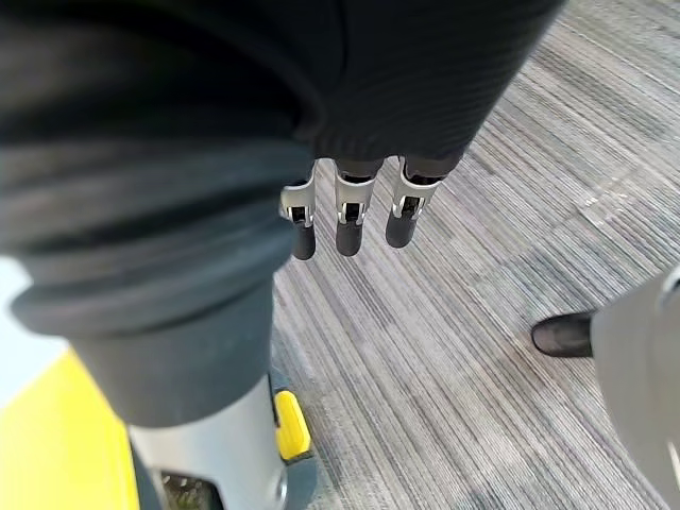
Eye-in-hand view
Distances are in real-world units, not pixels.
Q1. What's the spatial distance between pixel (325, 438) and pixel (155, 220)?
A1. 0.662 m

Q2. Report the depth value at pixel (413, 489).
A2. 0.532 m

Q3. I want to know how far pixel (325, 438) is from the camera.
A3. 0.620 m

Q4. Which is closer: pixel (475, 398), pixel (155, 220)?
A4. pixel (155, 220)

